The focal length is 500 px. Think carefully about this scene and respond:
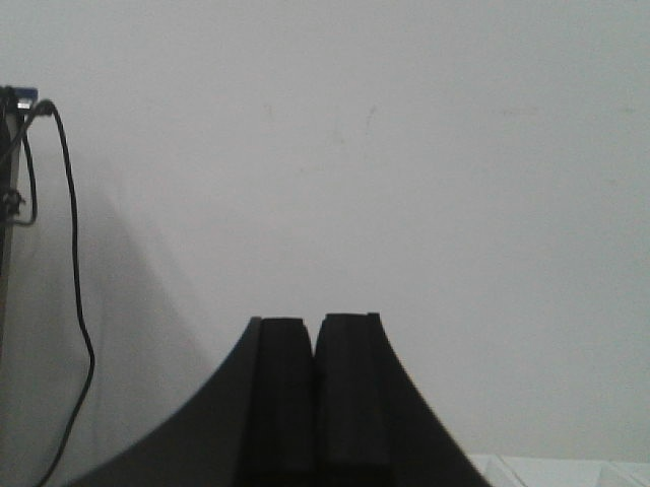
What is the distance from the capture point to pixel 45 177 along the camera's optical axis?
2.694 ft

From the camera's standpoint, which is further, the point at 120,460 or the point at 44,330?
the point at 44,330

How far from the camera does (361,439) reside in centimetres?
7.3

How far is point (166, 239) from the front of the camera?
0.82 meters

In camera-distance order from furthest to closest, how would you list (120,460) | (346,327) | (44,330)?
(44,330)
(346,327)
(120,460)

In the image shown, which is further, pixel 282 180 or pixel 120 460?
pixel 282 180

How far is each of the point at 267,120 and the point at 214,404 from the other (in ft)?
2.58

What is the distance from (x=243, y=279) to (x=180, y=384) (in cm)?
19.1

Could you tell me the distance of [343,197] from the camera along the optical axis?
82.8 centimetres

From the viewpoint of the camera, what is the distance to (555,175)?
834 mm

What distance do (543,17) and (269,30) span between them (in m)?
0.46

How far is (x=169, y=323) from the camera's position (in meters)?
0.81

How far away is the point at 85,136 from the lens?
2.727ft

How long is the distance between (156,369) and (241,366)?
0.78 metres

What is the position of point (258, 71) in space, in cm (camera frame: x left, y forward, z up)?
(9.7, 84.1, 25.5)

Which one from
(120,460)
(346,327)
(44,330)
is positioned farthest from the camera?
(44,330)

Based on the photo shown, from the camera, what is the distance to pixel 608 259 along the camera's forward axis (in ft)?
2.71

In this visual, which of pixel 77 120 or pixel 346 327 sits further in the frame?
pixel 77 120

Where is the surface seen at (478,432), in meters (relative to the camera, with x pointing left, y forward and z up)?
(-0.257, 0.799, -0.331)

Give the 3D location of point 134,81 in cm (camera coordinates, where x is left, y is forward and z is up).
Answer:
(30.3, 83.8, 23.7)

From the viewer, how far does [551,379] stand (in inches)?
31.79

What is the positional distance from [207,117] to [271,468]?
2.663 feet

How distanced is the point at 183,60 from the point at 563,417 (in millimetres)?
847
